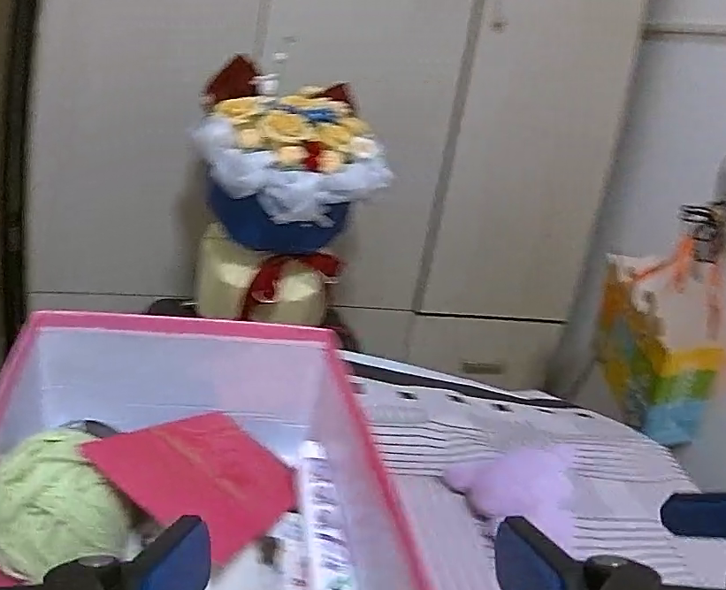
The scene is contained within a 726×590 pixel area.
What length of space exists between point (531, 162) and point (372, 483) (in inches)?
38.18

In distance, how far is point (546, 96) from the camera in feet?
3.730

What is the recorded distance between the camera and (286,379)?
0.454m

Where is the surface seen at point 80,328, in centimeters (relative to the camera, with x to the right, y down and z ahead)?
(-18.7, 1.9, 41.0)

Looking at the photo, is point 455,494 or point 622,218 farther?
point 622,218

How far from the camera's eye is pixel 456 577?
1.344ft

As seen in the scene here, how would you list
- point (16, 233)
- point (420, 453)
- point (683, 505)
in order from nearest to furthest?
point (683, 505), point (420, 453), point (16, 233)

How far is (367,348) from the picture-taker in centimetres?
124.5

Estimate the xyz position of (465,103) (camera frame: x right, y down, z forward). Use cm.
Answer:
(17.7, -33.4, 110.8)

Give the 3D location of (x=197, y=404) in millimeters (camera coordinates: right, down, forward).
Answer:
(-116, 75, 449)

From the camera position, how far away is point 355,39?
1.018 metres

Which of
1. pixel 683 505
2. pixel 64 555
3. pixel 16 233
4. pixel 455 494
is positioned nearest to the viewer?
pixel 683 505

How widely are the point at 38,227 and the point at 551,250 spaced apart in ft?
3.084

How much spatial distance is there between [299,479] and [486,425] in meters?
0.254

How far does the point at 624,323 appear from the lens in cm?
97.2

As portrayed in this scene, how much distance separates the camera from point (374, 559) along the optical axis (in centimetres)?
31.1

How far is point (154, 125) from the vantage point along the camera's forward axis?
38.85 inches

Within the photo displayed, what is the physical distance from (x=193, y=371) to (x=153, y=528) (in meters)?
0.151

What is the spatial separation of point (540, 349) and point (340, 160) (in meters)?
0.718

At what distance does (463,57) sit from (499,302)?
0.479 metres

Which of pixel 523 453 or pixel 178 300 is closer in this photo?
pixel 523 453

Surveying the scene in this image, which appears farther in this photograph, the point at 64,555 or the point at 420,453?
the point at 420,453

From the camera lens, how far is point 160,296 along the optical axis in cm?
109.4
